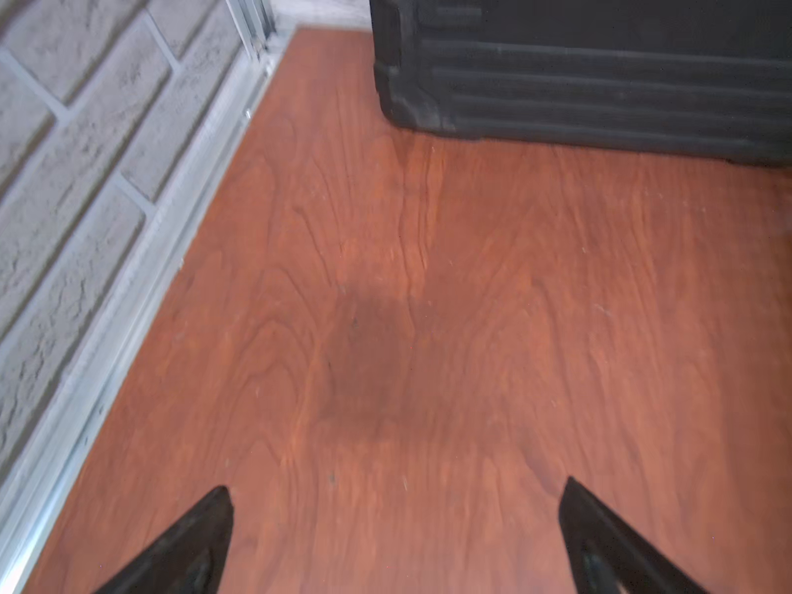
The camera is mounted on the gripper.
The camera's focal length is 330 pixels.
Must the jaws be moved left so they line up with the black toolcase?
no

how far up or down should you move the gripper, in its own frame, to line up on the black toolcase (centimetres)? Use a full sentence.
Looking through the wrist camera, the vertical separation between the gripper's forward line and the black toolcase is 11.0 cm up.

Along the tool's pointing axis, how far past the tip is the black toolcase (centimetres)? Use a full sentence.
Looking down the gripper's axis, the fingertips are behind the black toolcase by 18.3 cm.

